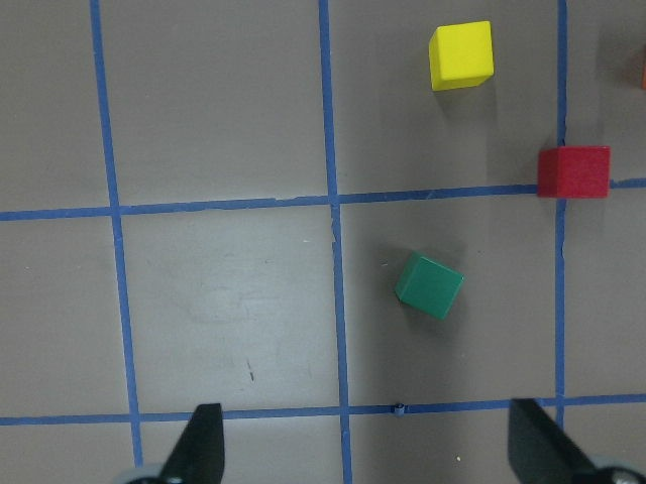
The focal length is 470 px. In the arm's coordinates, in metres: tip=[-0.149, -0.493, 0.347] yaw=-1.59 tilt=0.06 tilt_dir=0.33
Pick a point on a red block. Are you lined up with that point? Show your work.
Red block: at (572, 171)
Spot straight below the gripper: (346, 276)
Gap right in the image: about 0.216 m
Gap up in the image: about 0.103 m
Image right, in the arm's axes = (cos(yaw), sin(yaw)) = (cos(-1.59), sin(-1.59)) = (-0.019, -1.000)
Image up, in the arm's axes = (-sin(yaw), cos(yaw)) = (1.000, -0.019)
Move = gap right * image right + gap up * image up = 0.216 * (-0.019, -1.000) + 0.103 * (1.000, -0.019) = (0.099, -0.218) m
New position = tip + move = (-0.149, -0.493) + (0.099, -0.218) = (-0.050, -0.711) m
Length of the move = sqrt(0.099^2 + (-0.218)^2) = 0.239 m
Lined up (within 0.02 m)? 0.239 >= 0.02, so no
